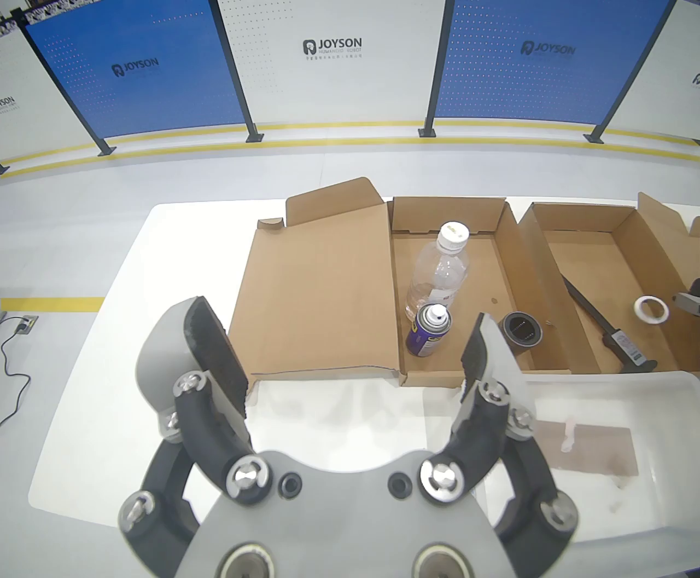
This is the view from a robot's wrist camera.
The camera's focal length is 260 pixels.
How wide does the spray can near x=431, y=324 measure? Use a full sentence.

To fit around the spray can near x=431, y=324, the fingers should spread 3.9 cm.

